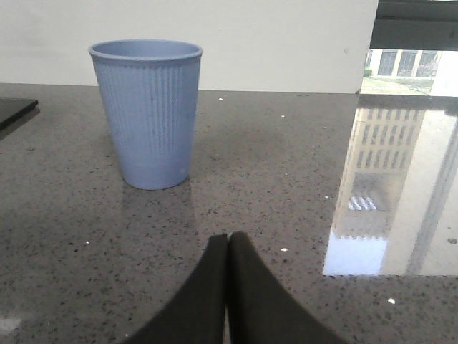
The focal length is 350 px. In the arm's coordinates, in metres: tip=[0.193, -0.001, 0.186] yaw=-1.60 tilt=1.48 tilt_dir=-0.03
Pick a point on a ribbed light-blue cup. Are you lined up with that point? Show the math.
Ribbed light-blue cup: pixel (147, 77)
Where the gripper would land, going straight down: below the picture
Error right in the picture ≈ -0.054 m
Error up in the picture ≈ 0.145 m
Picture right, in the arm's axes = (cos(yaw), sin(yaw)) = (cos(-1.60), sin(-1.60)) = (-0.029, -1.000)
Picture up, in the arm's axes = (-sin(yaw), cos(yaw)) = (1.000, -0.029)
Move = error right × picture right + error up × picture up = -0.054 × (-0.029, -1.000) + 0.145 × (1.000, -0.029) = (0.147, 0.050) m
Goal = tip + move = (0.193, -0.001) + (0.147, 0.050) = (0.340, 0.049) m
Length of the move = √(0.147² + 0.050²) = 0.155 m
Lined up (within 0.02 m)? 0.155 ≥ 0.02, so no
